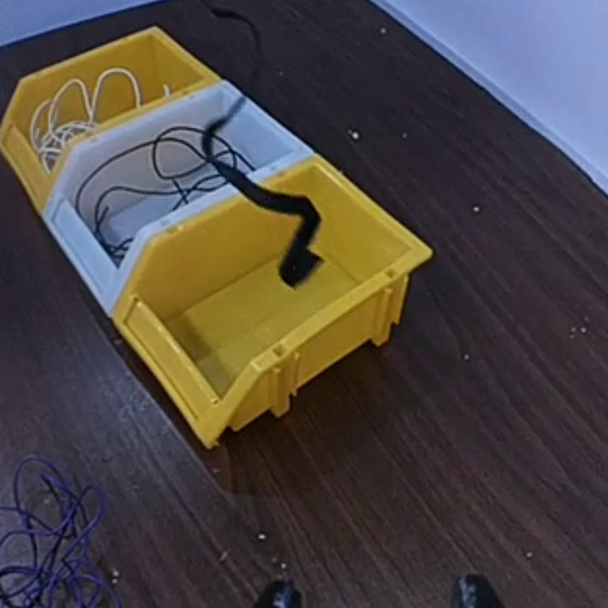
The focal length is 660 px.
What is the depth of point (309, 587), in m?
0.345
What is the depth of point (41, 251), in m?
0.485
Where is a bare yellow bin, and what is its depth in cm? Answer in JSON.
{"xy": [230, 338], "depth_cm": 45.0}
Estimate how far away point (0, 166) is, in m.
0.545
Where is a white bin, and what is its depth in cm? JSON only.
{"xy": [109, 173], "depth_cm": 49.1}
